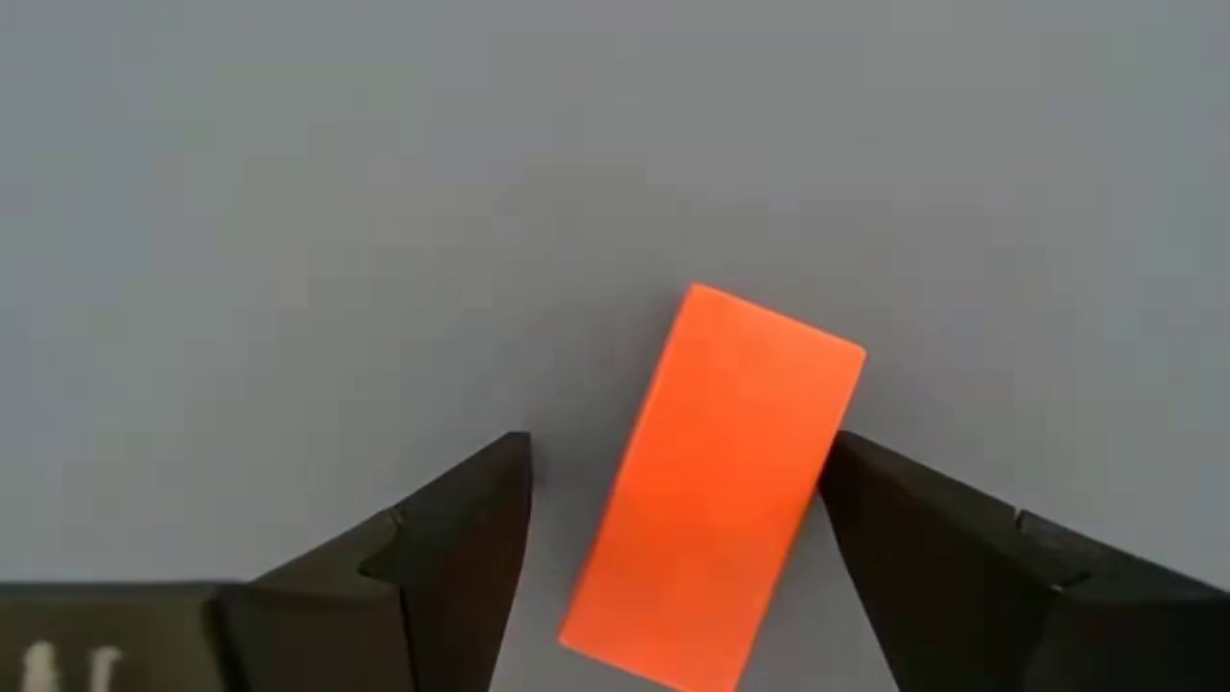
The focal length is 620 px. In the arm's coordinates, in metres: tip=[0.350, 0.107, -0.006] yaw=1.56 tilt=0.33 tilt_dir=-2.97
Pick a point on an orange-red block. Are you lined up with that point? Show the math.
Orange-red block: at (715, 487)
Spot straight below the gripper: (678, 454)
Offset right in the image ~ 0.005 m
Offset up in the image ~ -0.001 m
Image right, in the arm's axes = (cos(yaw), sin(yaw)) = (cos(1.56), sin(1.56)) = (0.011, 1.000)
Image up, in the arm's axes = (-sin(yaw), cos(yaw)) = (-1.000, 0.011)
Move = offset right * image right + offset up * image up = 0.005 * (0.011, 1.000) + (-0.001) * (-1.000, 0.011) = (0.001, 0.005) m
Goal = tip + move = (0.350, 0.107) + (0.001, 0.005) = (0.351, 0.112) m
Length of the move = sqrt(0.001**2 + 0.005**2) = 0.005 m
Lined up (within 0.02 m)? 0.005 < 0.02, so yes
